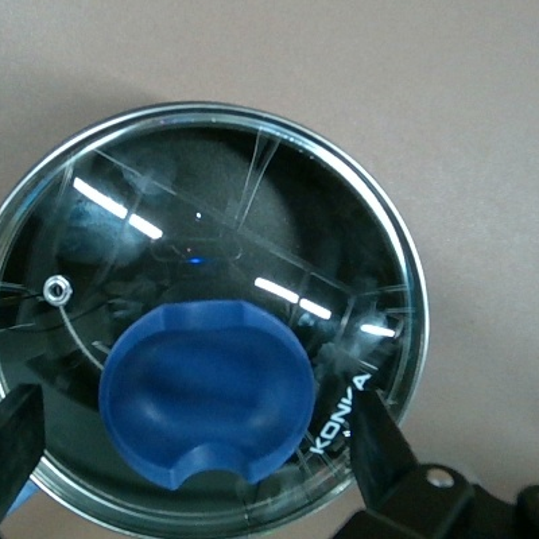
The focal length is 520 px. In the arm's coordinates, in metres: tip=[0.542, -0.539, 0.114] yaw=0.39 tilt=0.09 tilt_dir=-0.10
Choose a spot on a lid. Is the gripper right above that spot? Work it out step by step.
Lid: pixel (197, 275)
Where the gripper would land: (197, 418)
Offset right in the image ~ 0.002 m
Offset up in the image ~ 0.031 m
Image right, in the arm's axes = (cos(yaw), sin(yaw)) = (cos(0.39), sin(0.39)) = (0.925, 0.380)
Image up, in the arm's axes = (-sin(yaw), cos(yaw)) = (-0.380, 0.925)
Move = offset right * image right + offset up * image up = 0.002 * (0.925, 0.380) + 0.031 * (-0.380, 0.925) = (-0.010, 0.029) m
New position = tip + move = (0.542, -0.539) + (-0.010, 0.029) = (0.532, -0.510) m
Distance to move = sqrt((-0.010)**2 + 0.029**2) = 0.031 m
Lined up (within 0.02 m)? 0.031 >= 0.02, so no
